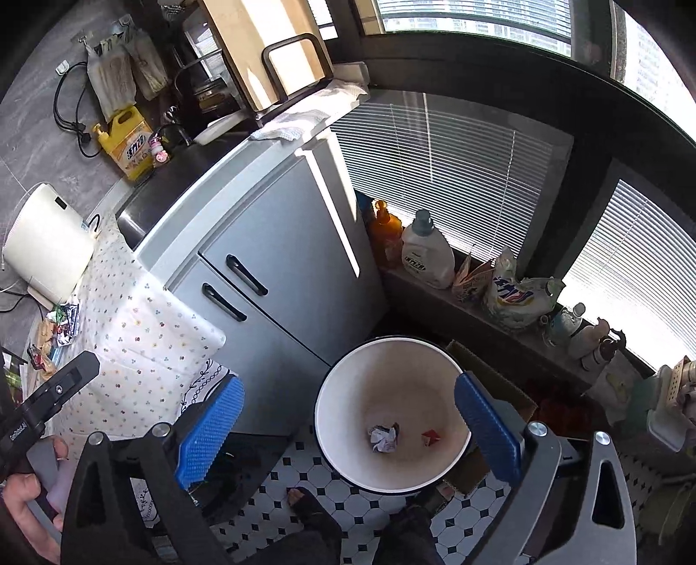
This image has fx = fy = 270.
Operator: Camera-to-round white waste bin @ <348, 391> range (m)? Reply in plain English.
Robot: From the viewpoint of this photo, the round white waste bin @ <348, 391> is 0.463 m away.
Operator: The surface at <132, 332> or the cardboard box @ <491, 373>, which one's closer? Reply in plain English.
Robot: Of the cardboard box @ <491, 373> and the surface at <132, 332>, the one in front from the camera's view is the surface at <132, 332>.
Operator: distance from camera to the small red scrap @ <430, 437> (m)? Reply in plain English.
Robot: From the viewpoint of this photo, the small red scrap @ <430, 437> is 0.503 m away.
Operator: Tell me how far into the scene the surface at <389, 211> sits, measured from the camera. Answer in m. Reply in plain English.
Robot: The camera sees the surface at <389, 211> at a depth of 0.777 m.
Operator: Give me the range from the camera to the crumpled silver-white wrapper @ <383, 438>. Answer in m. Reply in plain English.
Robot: The camera is separated from the crumpled silver-white wrapper @ <383, 438> by 0.511 m.
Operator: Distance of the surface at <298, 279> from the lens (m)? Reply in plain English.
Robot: Relative to the camera, the surface at <298, 279> sits at a depth of 0.568 m.
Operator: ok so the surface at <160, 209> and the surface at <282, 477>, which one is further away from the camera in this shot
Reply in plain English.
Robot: As for the surface at <160, 209> and the surface at <282, 477>, the farther away is the surface at <282, 477>.
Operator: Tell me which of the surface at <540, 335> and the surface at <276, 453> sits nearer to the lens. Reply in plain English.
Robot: Measured from the camera, the closer of the surface at <540, 335> and the surface at <276, 453> is the surface at <540, 335>.
